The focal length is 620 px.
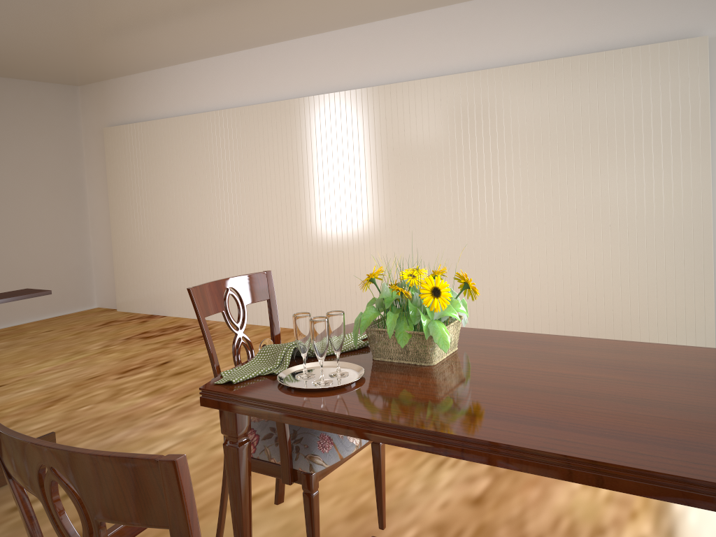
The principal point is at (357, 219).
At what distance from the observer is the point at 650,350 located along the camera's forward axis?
4.91 feet

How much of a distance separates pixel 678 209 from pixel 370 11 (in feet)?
8.04

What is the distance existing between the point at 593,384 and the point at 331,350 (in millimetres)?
645

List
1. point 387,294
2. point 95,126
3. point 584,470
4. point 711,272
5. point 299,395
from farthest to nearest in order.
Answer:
point 95,126 > point 711,272 > point 387,294 > point 299,395 > point 584,470

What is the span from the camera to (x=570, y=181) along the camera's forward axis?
4.00 m

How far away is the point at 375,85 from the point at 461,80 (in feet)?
2.45

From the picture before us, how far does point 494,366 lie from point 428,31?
354 cm

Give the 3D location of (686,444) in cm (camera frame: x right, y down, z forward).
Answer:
(52, 36, 98)

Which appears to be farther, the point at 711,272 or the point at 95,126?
the point at 95,126

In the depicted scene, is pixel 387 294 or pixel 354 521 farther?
pixel 354 521

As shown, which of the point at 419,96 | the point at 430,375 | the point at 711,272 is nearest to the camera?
the point at 430,375

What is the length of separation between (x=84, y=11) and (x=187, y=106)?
1.84 m

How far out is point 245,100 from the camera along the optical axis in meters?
5.52

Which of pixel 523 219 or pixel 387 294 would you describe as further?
pixel 523 219

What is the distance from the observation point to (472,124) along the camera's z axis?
4326 millimetres

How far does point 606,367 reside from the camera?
139 centimetres

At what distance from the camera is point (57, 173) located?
656cm

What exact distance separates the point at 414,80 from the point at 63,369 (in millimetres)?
3278

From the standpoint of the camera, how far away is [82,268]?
6784mm

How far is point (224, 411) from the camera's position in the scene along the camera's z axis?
139 centimetres

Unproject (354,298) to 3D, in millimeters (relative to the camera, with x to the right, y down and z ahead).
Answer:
(-25, 641, 4963)

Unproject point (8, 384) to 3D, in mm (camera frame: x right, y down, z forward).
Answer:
(-2335, 1107, 4124)

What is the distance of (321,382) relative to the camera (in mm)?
1368
